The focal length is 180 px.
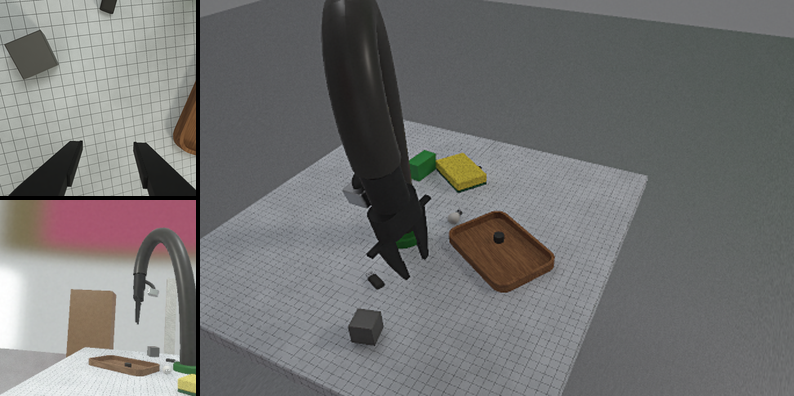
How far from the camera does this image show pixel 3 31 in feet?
0.69

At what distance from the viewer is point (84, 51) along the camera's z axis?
226mm

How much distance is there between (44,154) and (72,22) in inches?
6.63

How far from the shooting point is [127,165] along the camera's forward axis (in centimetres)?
26.4

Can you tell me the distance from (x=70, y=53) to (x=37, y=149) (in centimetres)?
12.8

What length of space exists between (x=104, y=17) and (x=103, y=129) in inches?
5.64

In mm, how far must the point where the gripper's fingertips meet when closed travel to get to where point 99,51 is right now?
143

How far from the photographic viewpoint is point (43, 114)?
232mm

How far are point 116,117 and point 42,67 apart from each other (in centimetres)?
11.6

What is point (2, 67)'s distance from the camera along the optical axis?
21.5cm

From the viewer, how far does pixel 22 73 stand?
0.607 ft

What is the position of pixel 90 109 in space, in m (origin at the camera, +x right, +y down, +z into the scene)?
(-0.010, 0.015, 0.240)

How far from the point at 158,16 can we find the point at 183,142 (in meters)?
0.17

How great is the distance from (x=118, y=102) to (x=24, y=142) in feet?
0.43

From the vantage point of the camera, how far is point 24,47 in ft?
0.59

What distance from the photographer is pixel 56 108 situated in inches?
9.18

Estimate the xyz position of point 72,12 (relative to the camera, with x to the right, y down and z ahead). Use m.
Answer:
(-0.029, -0.100, 0.217)

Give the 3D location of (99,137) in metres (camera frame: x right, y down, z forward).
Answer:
(0.002, 0.054, 0.249)

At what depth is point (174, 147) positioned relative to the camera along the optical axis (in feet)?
0.89
